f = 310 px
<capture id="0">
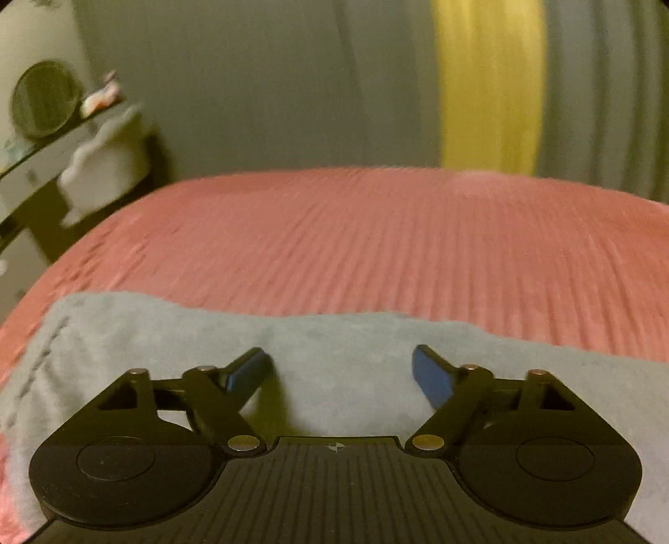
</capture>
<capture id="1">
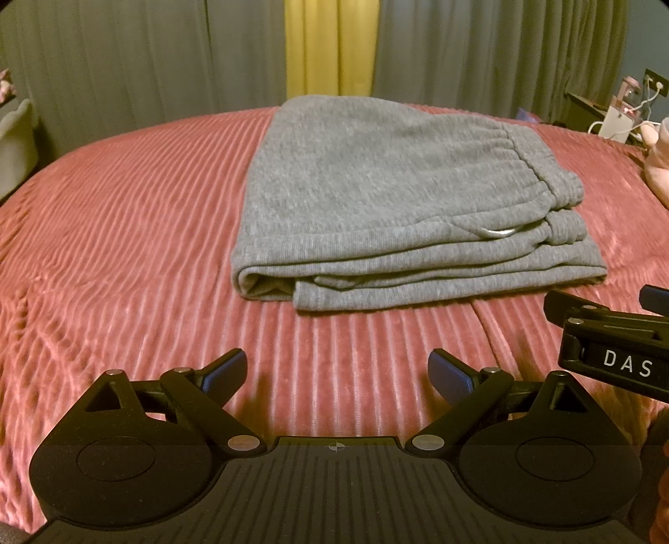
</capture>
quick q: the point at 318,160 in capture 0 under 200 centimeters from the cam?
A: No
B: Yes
B
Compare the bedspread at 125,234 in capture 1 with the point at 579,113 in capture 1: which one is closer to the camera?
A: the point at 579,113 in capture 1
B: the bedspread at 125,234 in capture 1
B
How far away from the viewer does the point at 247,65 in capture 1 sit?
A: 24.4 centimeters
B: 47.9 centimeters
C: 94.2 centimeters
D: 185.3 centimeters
C
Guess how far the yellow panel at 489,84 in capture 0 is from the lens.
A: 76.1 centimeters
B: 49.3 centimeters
A
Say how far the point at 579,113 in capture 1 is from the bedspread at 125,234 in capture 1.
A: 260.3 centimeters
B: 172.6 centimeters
B
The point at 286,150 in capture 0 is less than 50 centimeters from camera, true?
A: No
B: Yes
A
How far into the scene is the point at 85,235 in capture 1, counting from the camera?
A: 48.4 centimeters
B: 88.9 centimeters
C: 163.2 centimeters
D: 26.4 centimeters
D
